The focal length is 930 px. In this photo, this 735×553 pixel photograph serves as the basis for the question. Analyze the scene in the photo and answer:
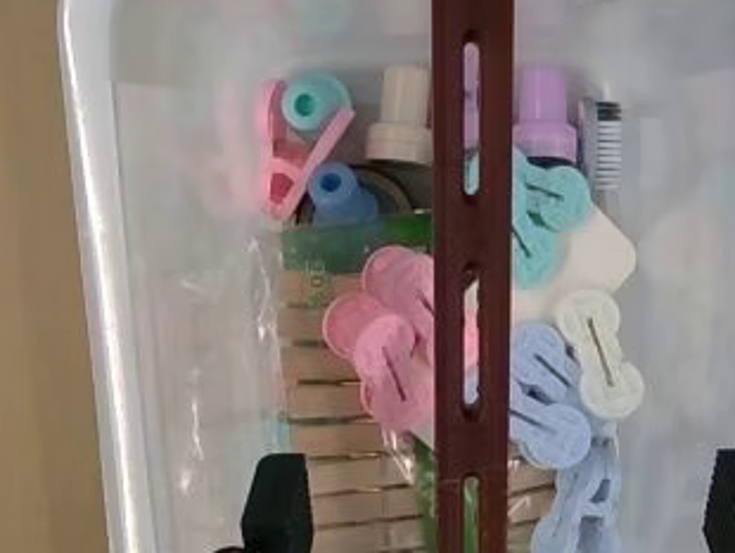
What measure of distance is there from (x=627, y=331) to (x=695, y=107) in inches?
3.69

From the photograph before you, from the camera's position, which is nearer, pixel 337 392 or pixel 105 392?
pixel 105 392

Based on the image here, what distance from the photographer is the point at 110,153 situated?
0.24 m

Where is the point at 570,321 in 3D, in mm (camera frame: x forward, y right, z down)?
(360, 80, 18)

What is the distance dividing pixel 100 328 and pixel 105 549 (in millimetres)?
246

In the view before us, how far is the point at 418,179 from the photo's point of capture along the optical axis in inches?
14.56

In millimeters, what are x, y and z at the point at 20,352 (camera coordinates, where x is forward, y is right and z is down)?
(439, -158, 36)

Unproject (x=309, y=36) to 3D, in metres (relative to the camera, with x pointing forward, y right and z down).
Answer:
(0.356, -0.020, -0.087)

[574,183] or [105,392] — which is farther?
[574,183]

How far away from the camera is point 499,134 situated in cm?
20.9

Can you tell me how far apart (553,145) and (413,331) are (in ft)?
0.30

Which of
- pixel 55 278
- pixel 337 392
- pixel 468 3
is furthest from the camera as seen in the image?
pixel 55 278

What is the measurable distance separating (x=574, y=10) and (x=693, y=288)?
4.75 inches

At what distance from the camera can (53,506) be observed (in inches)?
17.67

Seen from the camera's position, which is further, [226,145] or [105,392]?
[226,145]

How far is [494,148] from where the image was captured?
21.0 cm

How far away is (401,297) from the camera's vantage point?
0.34 meters

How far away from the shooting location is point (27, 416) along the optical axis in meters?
0.44

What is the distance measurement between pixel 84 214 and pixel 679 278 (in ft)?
0.80

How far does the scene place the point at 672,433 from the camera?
38.2 centimetres

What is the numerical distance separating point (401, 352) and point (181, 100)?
0.404 ft

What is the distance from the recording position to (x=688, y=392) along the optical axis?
1.251 ft

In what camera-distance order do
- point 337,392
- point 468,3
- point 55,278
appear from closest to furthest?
point 468,3, point 337,392, point 55,278
